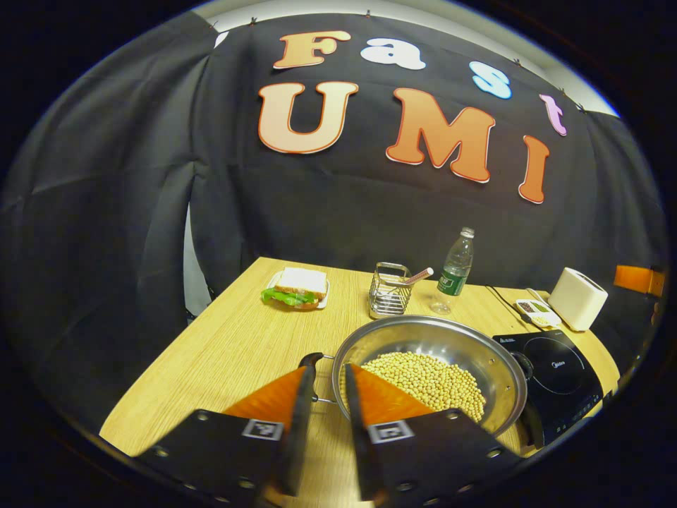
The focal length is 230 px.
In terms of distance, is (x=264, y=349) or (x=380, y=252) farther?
(x=380, y=252)

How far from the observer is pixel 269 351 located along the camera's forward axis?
30.9cm

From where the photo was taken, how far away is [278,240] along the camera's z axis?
2.489ft

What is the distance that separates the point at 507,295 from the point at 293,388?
0.738m

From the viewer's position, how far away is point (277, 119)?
22.47 inches

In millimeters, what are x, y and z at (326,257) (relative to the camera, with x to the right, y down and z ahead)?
(-40, 15, 769)

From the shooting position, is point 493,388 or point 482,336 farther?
point 482,336

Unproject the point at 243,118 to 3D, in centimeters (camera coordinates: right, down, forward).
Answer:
(-30.6, -51.6, 57.2)

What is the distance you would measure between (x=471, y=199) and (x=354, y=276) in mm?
471

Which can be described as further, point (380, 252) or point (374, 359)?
point (380, 252)

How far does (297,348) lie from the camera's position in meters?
0.329

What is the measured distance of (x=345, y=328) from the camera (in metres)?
0.404

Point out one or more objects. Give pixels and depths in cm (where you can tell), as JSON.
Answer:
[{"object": "wooden table", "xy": [229, 338], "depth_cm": 31.2}, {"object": "cooktop", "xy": [553, 382]}]

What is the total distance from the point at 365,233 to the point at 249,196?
0.415 metres

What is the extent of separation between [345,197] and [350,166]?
11.1 cm

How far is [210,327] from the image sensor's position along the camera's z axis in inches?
12.65

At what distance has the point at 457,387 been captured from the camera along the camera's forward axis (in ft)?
0.798

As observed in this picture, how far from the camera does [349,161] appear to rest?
2.059 feet
